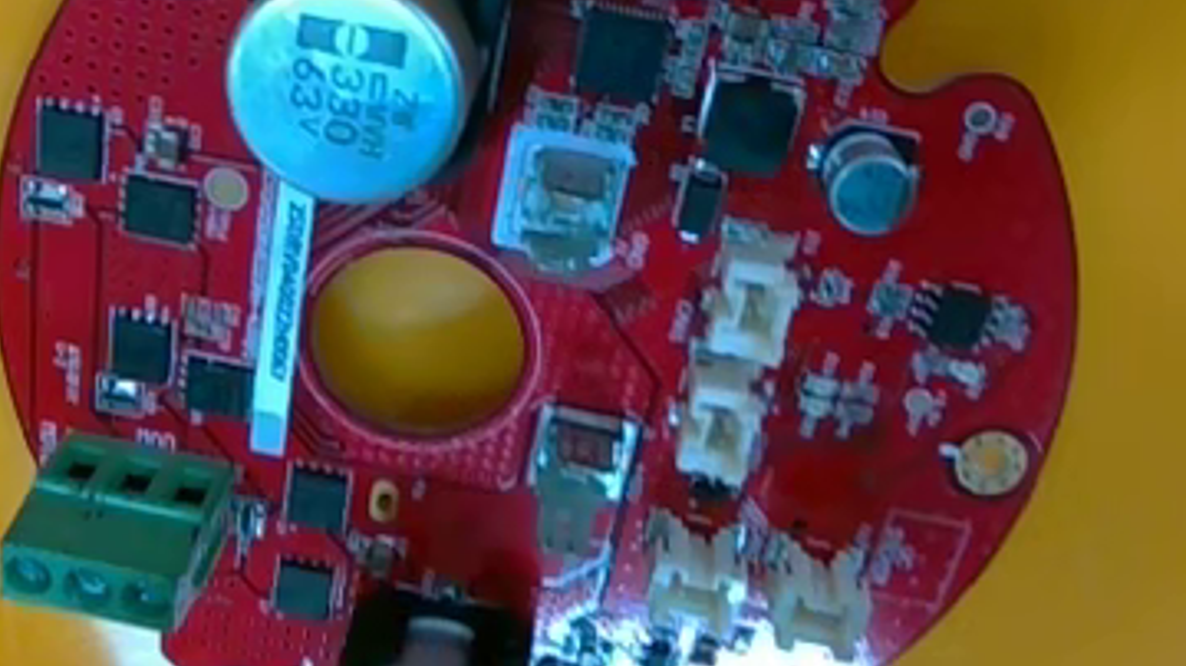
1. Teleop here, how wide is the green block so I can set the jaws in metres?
0.017 metres
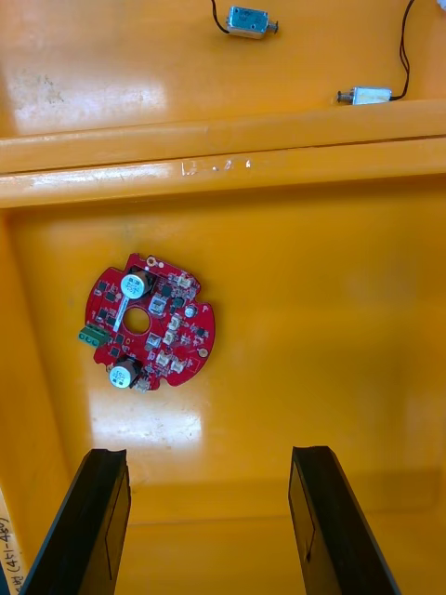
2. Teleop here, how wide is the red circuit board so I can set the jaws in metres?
0.090 metres
